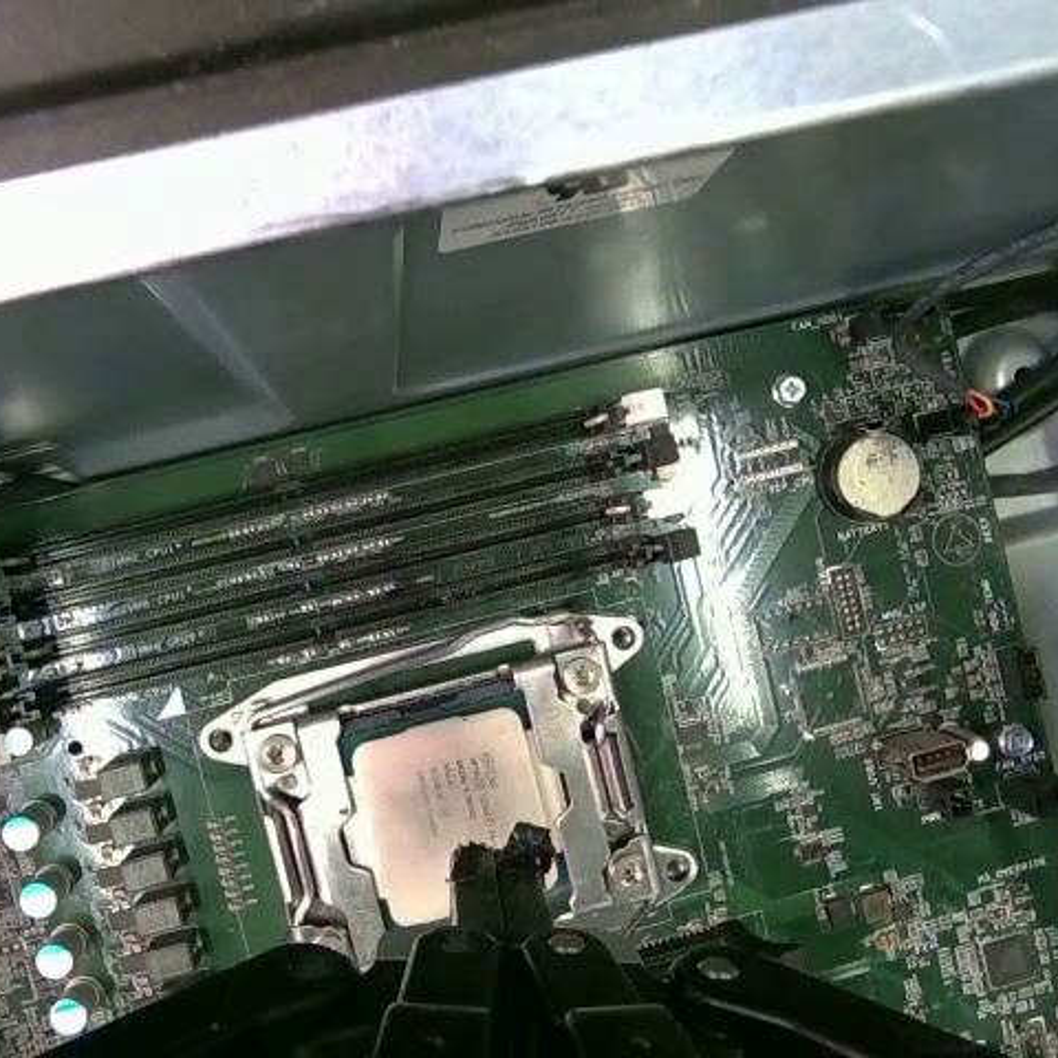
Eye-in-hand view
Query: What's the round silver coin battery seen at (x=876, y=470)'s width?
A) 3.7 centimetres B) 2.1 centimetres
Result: B
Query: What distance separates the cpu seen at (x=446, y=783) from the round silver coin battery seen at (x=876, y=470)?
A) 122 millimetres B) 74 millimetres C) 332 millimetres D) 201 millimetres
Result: A
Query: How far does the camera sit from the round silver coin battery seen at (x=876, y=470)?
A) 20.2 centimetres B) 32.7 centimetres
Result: A
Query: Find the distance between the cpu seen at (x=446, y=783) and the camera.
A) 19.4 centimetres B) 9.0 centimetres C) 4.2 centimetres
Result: A
